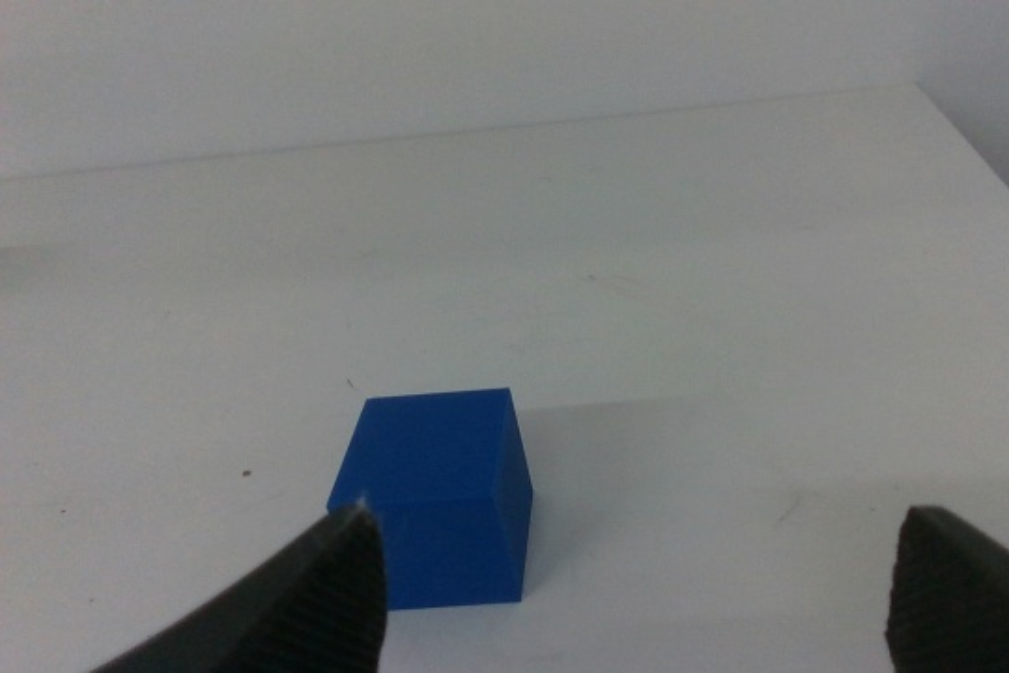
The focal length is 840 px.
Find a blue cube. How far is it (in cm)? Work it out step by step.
Position in the image: (436, 470)
Endpoints: (423, 396), (437, 605)
Apparent size = √((437 − 423)² + (605 − 396)²) = 209 px
True size ≈ 6.8 cm
Distance from the camera = focal length × true size ÷ apparent size = 840 × 6.8 ÷ 209 = 27.3 cm
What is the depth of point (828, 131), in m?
0.564
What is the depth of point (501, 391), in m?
0.287
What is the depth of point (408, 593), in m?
0.273
